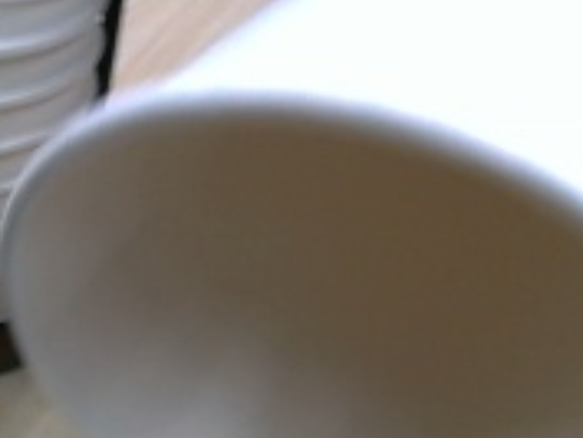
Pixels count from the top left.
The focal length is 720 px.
Answer this for the image: pixel <100, 41> closer to the camera than pixel <363, 47>? Write 1 for yes and 0 for no. -> 0
Is pixel <459, 139> more remote from the camera than pixel <189, 406>? Write 1 for yes and 0 for no. -> 0
What is the true 3D distance from pixel <459, 139> to pixel <248, 77>? -> 1.8 cm
Please report the distance between the lens and pixel <373, 67>. -> 6.1 cm
How much distance lies between pixel <189, 406> and pixel <238, 21>, point to point? -> 38.8 cm
